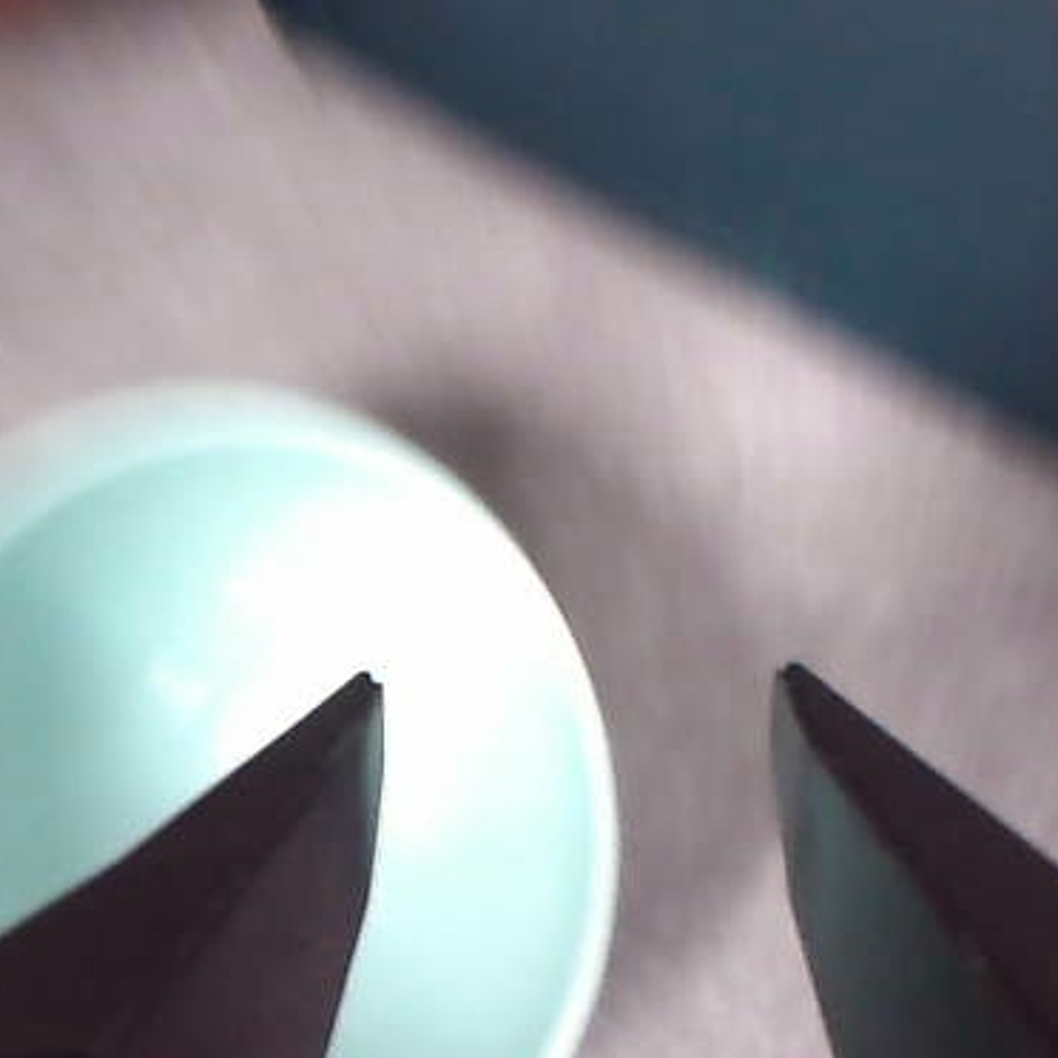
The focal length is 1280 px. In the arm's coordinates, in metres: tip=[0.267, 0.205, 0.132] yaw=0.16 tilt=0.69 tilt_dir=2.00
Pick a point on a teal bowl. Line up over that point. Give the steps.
Teal bowl: pixel (155, 578)
Spot straight below the gripper: (700, 746)
Offset right in the picture ~ -0.088 m
Offset up in the picture ~ 0.025 m
Picture right, in the arm's axes = (cos(yaw), sin(yaw)) = (cos(0.16), sin(0.16)) = (0.987, 0.159)
Picture up, in the arm's axes = (-sin(yaw), cos(yaw)) = (-0.159, 0.987)
Move = offset right * picture right + offset up * picture up = -0.088 * (0.987, 0.159) + 0.025 * (-0.159, 0.987) = (-0.091, 0.011) m
Target = tip + move = (0.267, 0.205) + (-0.091, 0.011) = (0.176, 0.216) m
Distance to move = sqrt((-0.091)**2 + 0.011**2) = 0.092 m
Lined up to begin with (within 0.02 m)? 0.092 >= 0.02, so no
